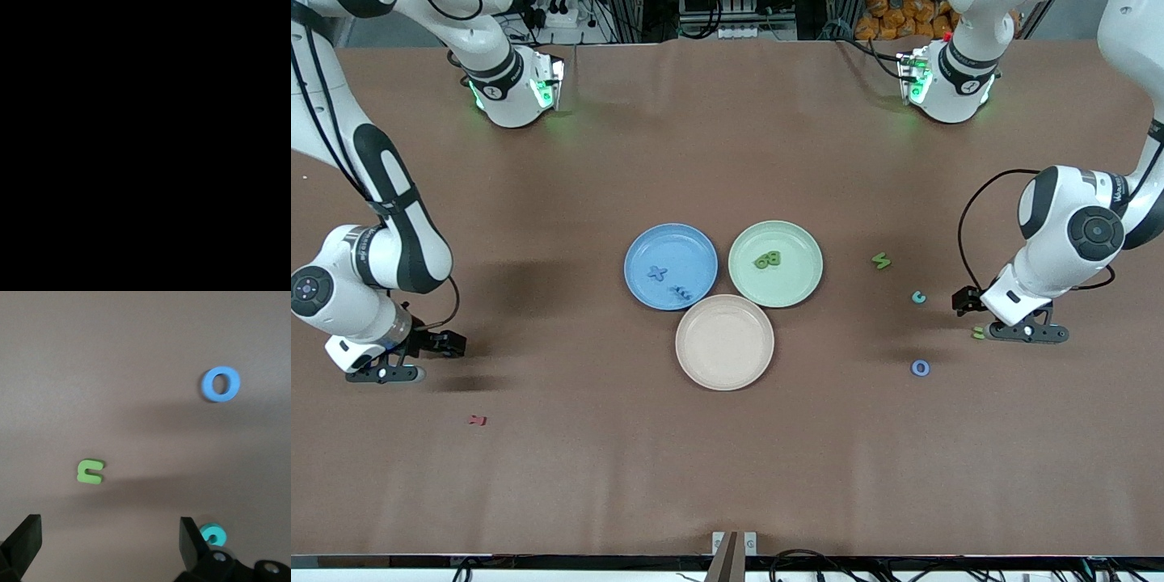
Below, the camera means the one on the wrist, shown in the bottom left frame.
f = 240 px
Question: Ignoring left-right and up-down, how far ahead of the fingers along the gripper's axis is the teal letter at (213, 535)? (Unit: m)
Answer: About 0.072 m.

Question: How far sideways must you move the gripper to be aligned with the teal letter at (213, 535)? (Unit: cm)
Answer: Probably 10.1 cm right.

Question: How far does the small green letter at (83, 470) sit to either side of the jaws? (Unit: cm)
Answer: 3.1 cm left, roughly.

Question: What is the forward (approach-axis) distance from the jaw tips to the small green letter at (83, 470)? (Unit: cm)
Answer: About 7.3 cm.

